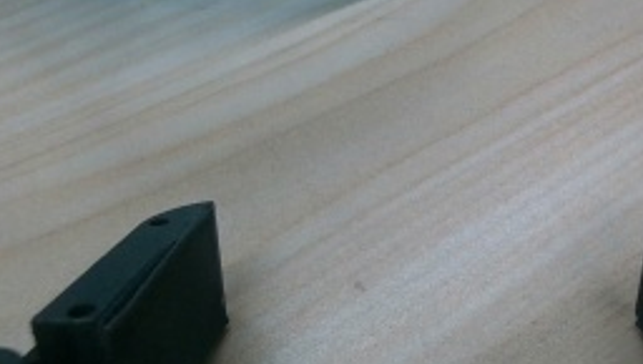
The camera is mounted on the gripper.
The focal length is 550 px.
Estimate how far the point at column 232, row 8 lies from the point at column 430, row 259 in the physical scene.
I'd say 86 mm.
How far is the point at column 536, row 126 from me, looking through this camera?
120 mm or so.
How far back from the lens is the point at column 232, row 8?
I'd estimate 148 mm.
